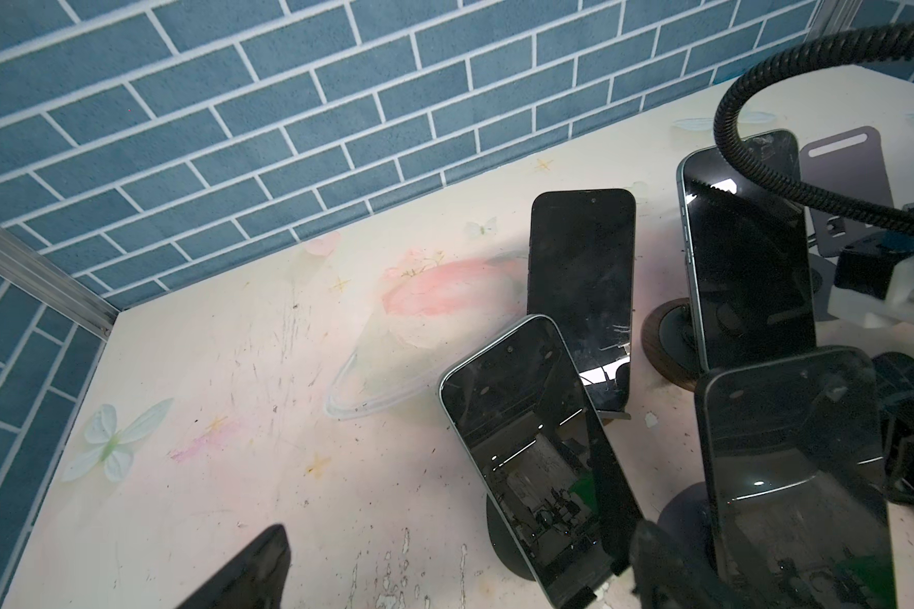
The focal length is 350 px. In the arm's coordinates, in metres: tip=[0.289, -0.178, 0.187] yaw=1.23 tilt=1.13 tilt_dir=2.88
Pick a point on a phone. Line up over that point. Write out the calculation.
Phone: pixel (513, 395)
Going straight down, the gripper lands at: (497, 590)
Error right in the image ≈ 0.021 m
Error up in the image ≈ 0.068 m
Image right, in the arm's axes = (cos(yaw), sin(yaw)) = (cos(1.23), sin(1.23)) = (0.334, 0.942)
Image up, in the arm's axes = (-sin(yaw), cos(yaw)) = (-0.942, 0.334)
Move = error right · image right + error up · image up = 0.021 · (0.334, 0.942) + 0.068 · (-0.942, 0.334) = (-0.057, 0.042) m
Target = tip + move = (0.289, -0.178) + (-0.057, 0.042) = (0.232, -0.136) m
Distance to move = √((-0.057)² + 0.042²) = 0.071 m
Already lined up (within 0.02 m)? 0.071 ≥ 0.02, so no
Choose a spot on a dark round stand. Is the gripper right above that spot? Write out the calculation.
Dark round stand: pixel (667, 337)
Going straight down, the gripper lands at: (497, 590)
Error right in the image ≈ 0.163 m
Error up in the image ≈ 0.167 m
Image right, in the arm's axes = (cos(yaw), sin(yaw)) = (cos(1.23), sin(1.23)) = (0.334, 0.942)
Image up, in the arm's axes = (-sin(yaw), cos(yaw)) = (-0.942, 0.334)
Move = error right · image right + error up · image up = 0.163 · (0.334, 0.942) + 0.167 · (-0.942, 0.334) = (-0.103, 0.209) m
Target = tip + move = (0.289, -0.178) + (-0.103, 0.209) = (0.186, 0.031) m
Distance to move = √((-0.103)² + 0.209²) = 0.233 m
Lined up (within 0.02 m)? 0.233 ≥ 0.02, so no
